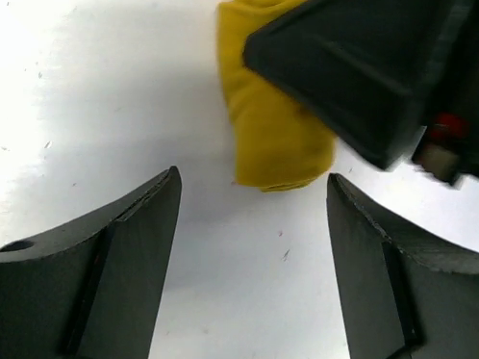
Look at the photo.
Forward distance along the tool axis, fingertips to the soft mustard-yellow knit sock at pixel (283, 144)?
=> 1.5 cm
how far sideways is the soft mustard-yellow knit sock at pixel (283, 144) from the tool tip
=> Right 1.2 cm
